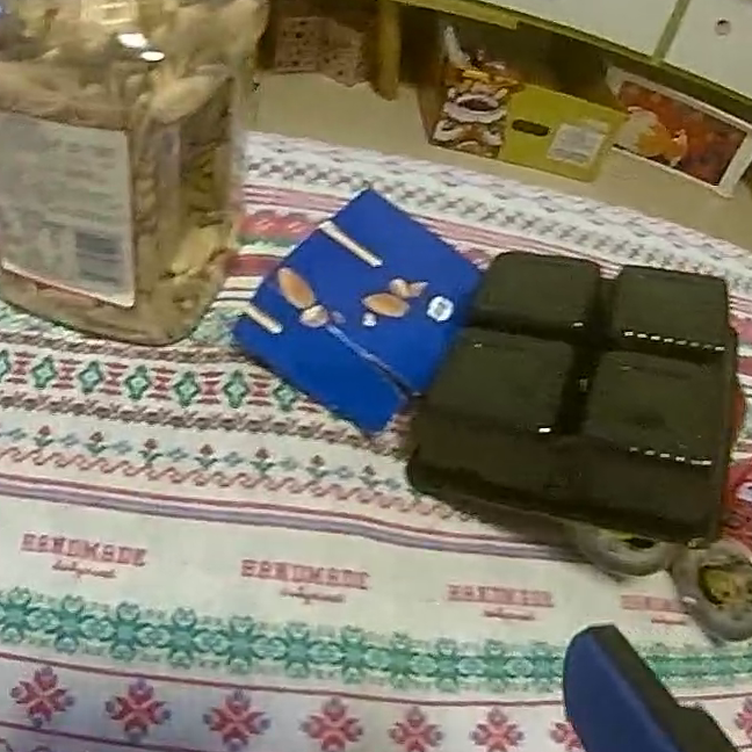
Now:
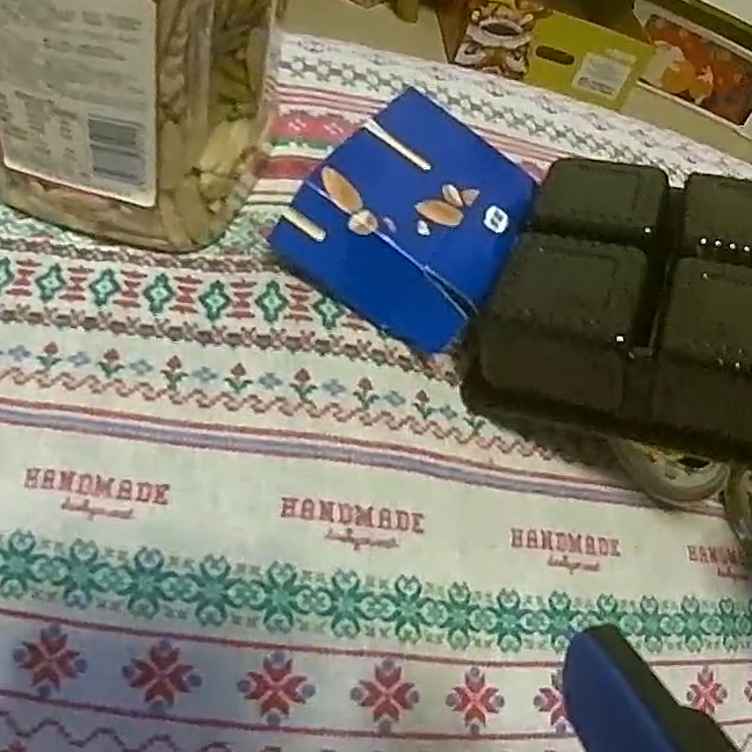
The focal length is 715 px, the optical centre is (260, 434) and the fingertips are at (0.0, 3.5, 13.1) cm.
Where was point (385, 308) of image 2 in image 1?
[336, 392]
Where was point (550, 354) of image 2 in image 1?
[481, 441]
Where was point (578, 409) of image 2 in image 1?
[507, 488]
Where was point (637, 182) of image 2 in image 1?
[569, 277]
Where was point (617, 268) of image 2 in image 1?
[545, 362]
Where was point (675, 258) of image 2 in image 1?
[600, 351]
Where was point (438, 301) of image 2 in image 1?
[382, 386]
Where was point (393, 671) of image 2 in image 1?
[340, 708]
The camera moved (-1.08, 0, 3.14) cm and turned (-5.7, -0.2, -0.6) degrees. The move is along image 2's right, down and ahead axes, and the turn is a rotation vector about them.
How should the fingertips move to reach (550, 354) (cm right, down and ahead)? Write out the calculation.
Same point in image 1: (481, 441)
Lens distortion: too large to triangulate
Depth by eye ≈ 18.8 cm
Right of the camera ≈ 8.1 cm
Down from the camera ≈ -2.2 cm
From the fingertips = (right, down, depth) - fingertips = (8.1, -2.2, 18.8) - (0.0, 3.5, 13.1) = (8.1, -5.7, 5.7) cm
Between the fingers? no
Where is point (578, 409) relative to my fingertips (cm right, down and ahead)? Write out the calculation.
Same point in image 1: (507, 488)
Lens distortion: too large to triangulate
Depth by eye ≈ 19.3 cm
Right of the camera ≈ 9.2 cm
Down from the camera ≈ -0.7 cm
From the fingertips = (right, down, depth) - fingertips = (9.2, -0.7, 19.3) - (0.0, 3.5, 13.1) = (9.2, -4.2, 6.2) cm
Between the fingers? no
